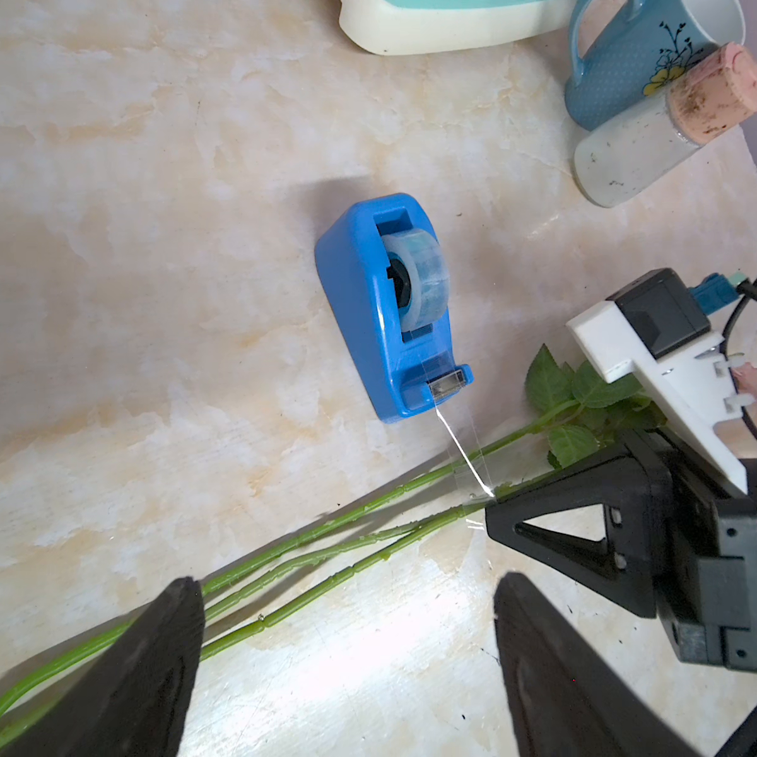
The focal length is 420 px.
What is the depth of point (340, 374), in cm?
25.7
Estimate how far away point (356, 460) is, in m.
0.251
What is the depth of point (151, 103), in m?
0.243
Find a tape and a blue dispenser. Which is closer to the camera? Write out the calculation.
Tape: at (412, 245), depth ~ 22.2 cm
Blue dispenser: at (412, 374), depth ~ 24.4 cm
Depths: 22.2 < 24.4
Closer to the camera: tape
